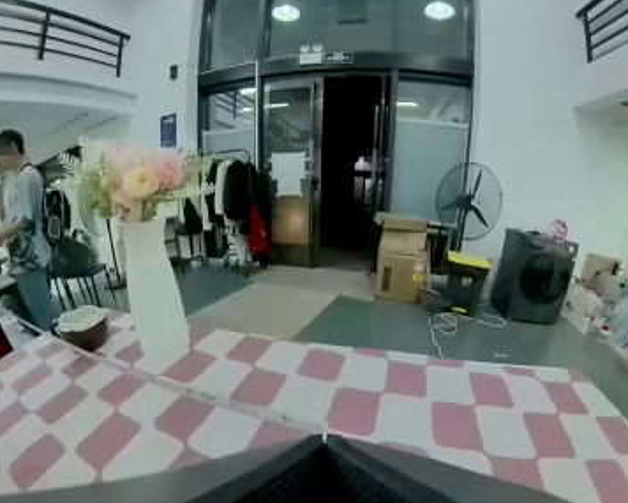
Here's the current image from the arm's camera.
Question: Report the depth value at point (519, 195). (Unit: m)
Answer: 2.5

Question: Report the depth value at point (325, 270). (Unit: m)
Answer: 3.5

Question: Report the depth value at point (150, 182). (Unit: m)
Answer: 0.3

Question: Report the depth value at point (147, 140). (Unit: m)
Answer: 3.6

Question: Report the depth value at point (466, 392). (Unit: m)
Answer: 0.3

